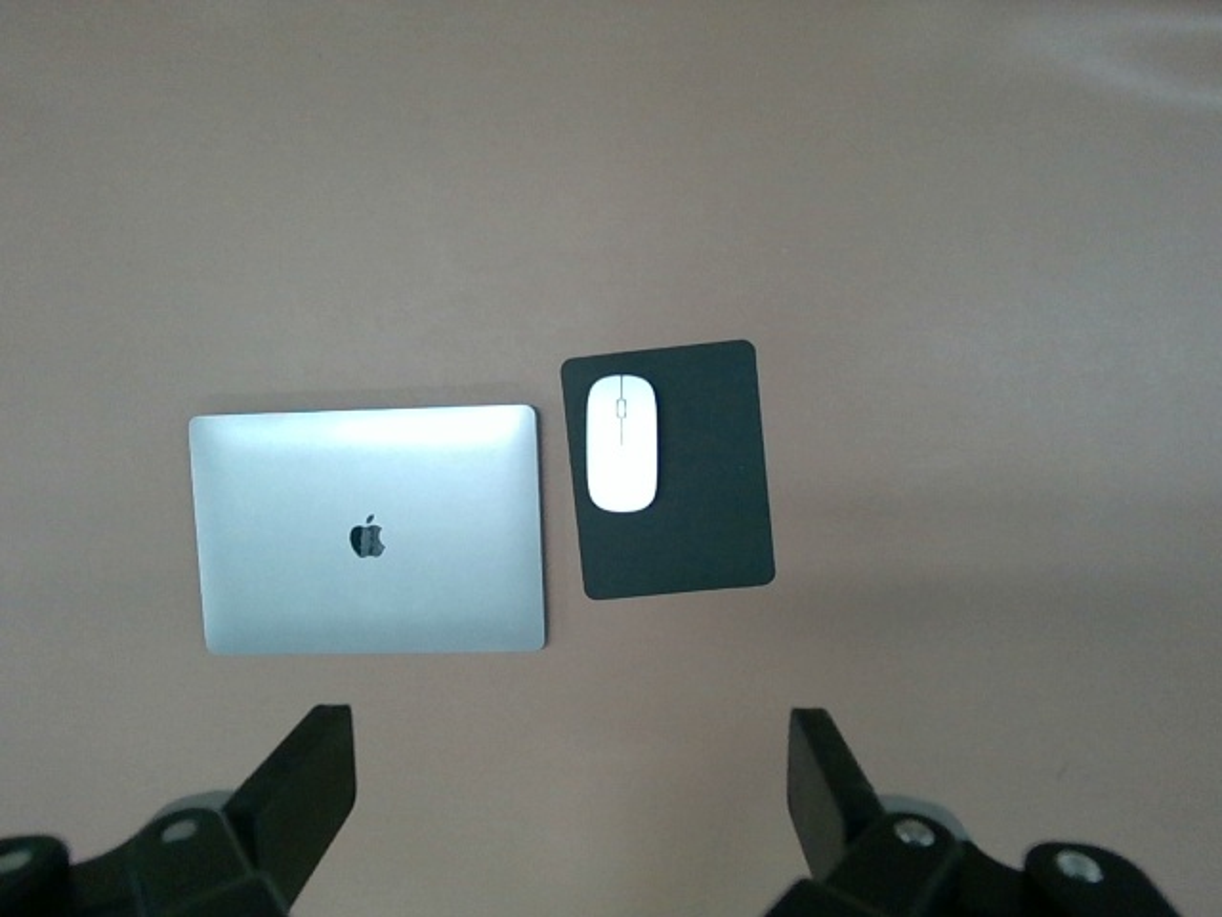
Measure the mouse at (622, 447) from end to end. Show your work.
Real size: about 11.6 cm
Opposite edges: (622, 375), (622, 512)
Size in pixels = 512 - 375 = 137 px
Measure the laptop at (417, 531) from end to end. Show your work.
Real size: about 30.4 cm
Opposite edges: (196, 539), (538, 527)
Size in pixels = sqrt((538 - 196)^2 + (539 - 527)^2) = 342 px
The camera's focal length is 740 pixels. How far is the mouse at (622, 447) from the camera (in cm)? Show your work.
Depth = focal length * real size / size in pixels = 740 * 11.6 / 137 = 62.7 cm
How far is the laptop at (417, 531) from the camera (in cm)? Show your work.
Depth = focal length * real size / size in pixels = 740 * 30.4 / 342 = 65.8 cm
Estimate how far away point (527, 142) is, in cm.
61.6
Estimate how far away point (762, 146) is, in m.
0.609
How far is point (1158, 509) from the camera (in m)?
0.616
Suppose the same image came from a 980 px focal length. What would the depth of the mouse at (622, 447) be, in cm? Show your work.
Depth = focal length * real size / size in pixels = 980 * 11.6 / 137 = 83.0 cm
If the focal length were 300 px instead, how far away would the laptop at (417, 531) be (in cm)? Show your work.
Depth = focal length * real size / size in pixels = 300 * 30.4 / 342 = 26.7 cm
